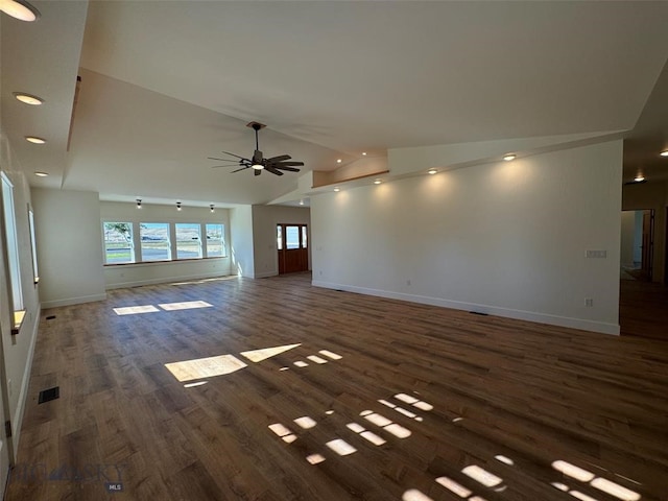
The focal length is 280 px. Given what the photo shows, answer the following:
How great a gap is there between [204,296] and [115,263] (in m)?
3.93

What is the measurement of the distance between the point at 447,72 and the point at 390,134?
2128 mm

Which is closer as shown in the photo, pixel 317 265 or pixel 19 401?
pixel 19 401

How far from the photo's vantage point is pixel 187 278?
1018 centimetres

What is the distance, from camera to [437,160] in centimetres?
496

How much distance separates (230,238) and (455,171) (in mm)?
8964

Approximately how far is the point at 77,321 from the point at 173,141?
3.80 metres

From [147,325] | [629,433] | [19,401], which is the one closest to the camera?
[629,433]

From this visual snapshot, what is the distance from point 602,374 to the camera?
9.21ft

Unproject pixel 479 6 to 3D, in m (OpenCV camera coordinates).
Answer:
(0.91, -1.52, 1.75)

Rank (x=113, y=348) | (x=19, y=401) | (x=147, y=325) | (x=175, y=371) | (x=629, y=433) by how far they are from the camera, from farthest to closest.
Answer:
(x=147, y=325) > (x=113, y=348) > (x=175, y=371) > (x=19, y=401) > (x=629, y=433)

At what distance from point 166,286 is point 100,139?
5498 mm

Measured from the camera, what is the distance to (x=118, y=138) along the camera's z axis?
15.4 feet

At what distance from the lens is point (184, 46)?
241 centimetres

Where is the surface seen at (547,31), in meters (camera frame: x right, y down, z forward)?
(1.47, -1.51, 1.93)

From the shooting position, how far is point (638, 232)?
1097 cm

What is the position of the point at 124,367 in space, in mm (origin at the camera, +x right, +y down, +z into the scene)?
(-2409, 1352, 3223)

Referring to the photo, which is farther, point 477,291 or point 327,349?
point 477,291

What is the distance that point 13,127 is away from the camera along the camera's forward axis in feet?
8.54

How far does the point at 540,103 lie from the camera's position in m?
2.94

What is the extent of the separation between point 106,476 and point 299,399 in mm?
1342

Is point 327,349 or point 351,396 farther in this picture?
point 327,349

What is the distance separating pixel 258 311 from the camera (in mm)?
5625
